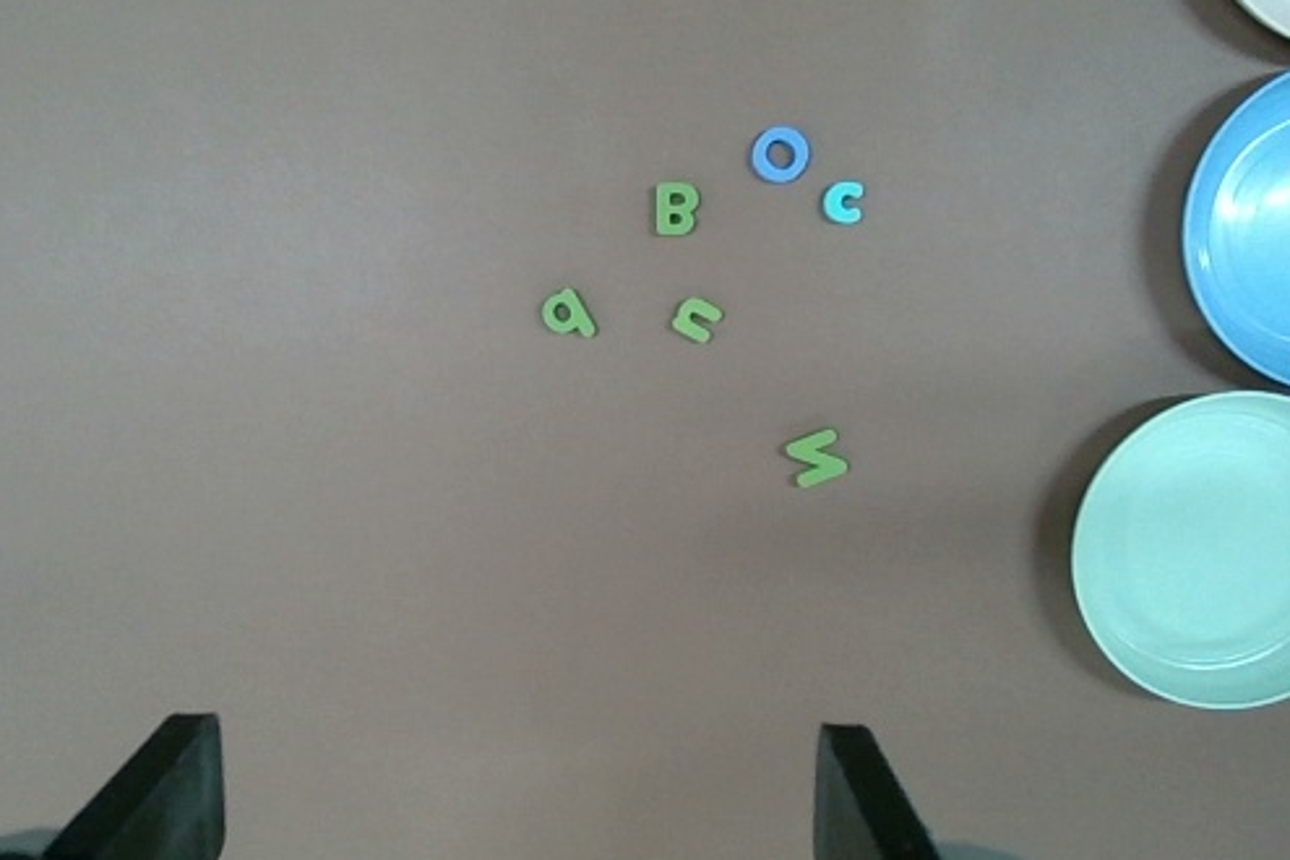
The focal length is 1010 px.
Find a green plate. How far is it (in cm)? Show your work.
Location: (1239, 522)
Endpoints: (1236, 394), (1236, 707)
Span in pixels = 707 - 394 = 313 px
Physical span ≈ 19.6 cm
Depth = focal length · physical span / span in pixels = 1010 · 19.6 / 313 = 63.2 cm
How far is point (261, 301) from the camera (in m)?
0.629
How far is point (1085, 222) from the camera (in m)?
0.617
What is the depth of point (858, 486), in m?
0.634
